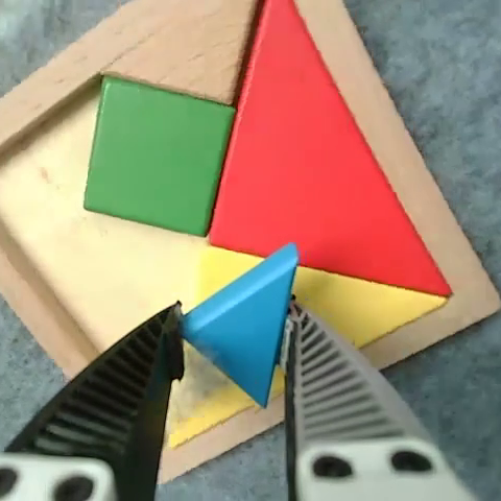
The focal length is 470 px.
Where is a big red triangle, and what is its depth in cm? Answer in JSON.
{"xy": [306, 183], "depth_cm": 12.2}
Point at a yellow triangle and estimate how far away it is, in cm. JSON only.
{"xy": [363, 308], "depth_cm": 13.1}
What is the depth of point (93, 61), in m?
0.120
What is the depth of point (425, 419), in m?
0.148
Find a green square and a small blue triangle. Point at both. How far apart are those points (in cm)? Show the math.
Green square: at (160, 140), depth ≈ 12.2 cm
Small blue triangle: at (236, 328), depth ≈ 11.8 cm
Offset in the image plane ≈ 5.2 cm
Depth offset = 12.2 − 11.8 = 0.4 cm
Distance = √(offset in the image plane² + depth offset²) = √(5.2² + 0.4²) = 5.2 cm
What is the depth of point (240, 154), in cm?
12.2
